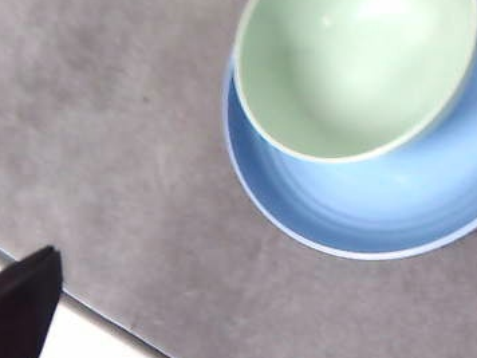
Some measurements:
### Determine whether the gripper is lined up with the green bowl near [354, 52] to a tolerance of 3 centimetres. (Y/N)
N

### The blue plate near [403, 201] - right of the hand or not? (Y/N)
Y

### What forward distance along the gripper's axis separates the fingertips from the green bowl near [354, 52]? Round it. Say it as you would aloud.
twenty-six centimetres

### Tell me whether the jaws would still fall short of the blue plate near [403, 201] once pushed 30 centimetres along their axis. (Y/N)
N

